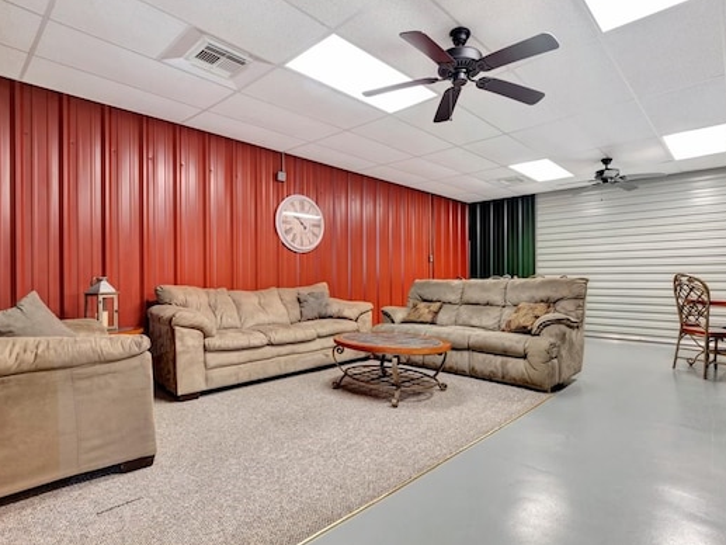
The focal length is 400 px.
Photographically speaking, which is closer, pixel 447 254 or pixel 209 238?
pixel 209 238

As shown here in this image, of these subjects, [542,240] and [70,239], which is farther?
[542,240]

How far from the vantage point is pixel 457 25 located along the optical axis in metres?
2.60

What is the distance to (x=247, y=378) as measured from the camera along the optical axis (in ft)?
13.1

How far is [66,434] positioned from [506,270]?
25.5 ft

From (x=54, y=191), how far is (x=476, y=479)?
4201 mm

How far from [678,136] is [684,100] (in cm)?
123

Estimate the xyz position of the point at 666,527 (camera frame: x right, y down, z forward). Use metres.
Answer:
(1.31, 1.10, 1.64)

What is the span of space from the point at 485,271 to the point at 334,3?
7042 millimetres

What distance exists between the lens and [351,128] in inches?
177

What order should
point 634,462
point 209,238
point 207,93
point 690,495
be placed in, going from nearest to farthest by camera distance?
point 690,495
point 634,462
point 207,93
point 209,238

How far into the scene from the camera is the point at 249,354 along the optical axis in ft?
13.2

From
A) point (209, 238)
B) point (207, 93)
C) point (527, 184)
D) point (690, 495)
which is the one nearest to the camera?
point (690, 495)

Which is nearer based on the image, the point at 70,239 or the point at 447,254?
the point at 70,239

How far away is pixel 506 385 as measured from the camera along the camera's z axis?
12.7ft

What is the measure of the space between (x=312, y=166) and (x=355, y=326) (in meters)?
2.43

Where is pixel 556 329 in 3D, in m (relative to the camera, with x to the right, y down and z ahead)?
(1.90, 0.55, 3.77)

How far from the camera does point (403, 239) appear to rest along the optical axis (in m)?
7.29

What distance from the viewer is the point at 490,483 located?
2045 millimetres

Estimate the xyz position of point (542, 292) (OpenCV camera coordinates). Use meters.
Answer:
(2.08, 0.23, 4.46)

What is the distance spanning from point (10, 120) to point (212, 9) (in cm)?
230

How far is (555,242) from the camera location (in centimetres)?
765

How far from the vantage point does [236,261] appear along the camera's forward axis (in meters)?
5.05
